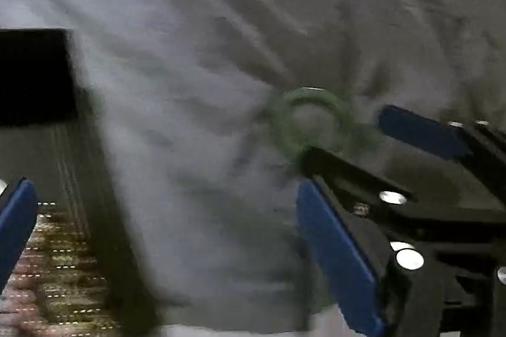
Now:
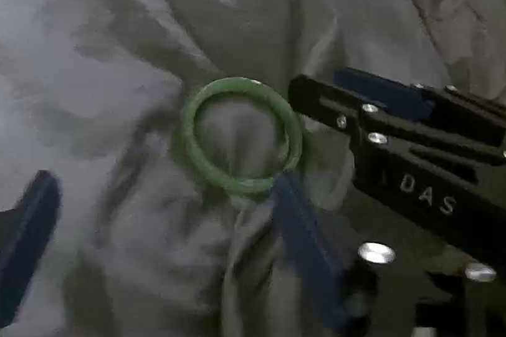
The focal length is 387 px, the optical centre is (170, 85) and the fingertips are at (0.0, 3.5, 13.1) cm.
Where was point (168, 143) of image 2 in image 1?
[269, 128]
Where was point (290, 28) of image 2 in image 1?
[346, 52]
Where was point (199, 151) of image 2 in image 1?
[289, 135]
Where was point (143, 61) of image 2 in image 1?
[246, 73]
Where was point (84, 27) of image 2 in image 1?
[204, 48]
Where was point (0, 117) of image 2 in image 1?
[159, 106]
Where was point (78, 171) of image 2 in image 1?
[216, 143]
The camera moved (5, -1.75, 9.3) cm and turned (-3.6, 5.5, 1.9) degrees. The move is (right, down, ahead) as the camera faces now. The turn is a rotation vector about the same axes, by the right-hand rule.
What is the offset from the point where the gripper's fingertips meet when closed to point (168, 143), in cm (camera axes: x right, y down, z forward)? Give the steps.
Match in image 1: (269, 128)
Lens distortion: too large to triangulate
Depth ≈ 20.6 cm
Right of the camera = (x − centre x) × depth ÷ focal length = (168 − 170) × 20.6 ÷ 387 = -0.1 cm
Down from the camera = (y − centre y) × depth ÷ focal length = (143 − 85) × 20.6 ÷ 387 = 3.1 cm
Offset = (right, down, depth) − fingertips = (-0.1, 3.1, 20.6) − (0.0, 3.5, 13.1) = (-0.1, -0.4, 7.5) cm
Is that point where the fingertips would close? no
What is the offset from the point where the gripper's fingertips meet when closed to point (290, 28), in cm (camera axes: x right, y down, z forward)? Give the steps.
Match in image 1: (346, 52)
Lens distortion: too large to triangulate
Depth ≈ 26.5 cm
Right of the camera ≈ 8.6 cm
Down from the camera ≈ -4.1 cm
Offset = (right, down, depth) − fingertips = (8.6, -4.1, 26.5) − (0.0, 3.5, 13.1) = (8.6, -7.6, 13.4) cm
Is that point where the fingertips would close? no
